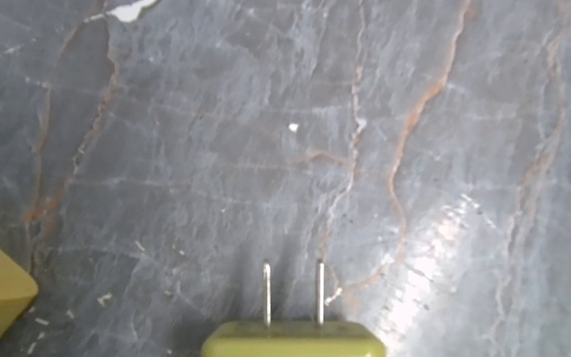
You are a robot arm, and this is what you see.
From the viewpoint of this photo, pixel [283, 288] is 10.6 centimeters away.
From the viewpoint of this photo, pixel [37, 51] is 11.5 centimeters away.
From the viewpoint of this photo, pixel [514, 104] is 12.3 centimeters away.
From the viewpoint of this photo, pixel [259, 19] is 12.2 centimeters away.
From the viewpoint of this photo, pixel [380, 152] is 11.6 centimeters away.
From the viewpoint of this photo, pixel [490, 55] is 12.6 centimeters away.
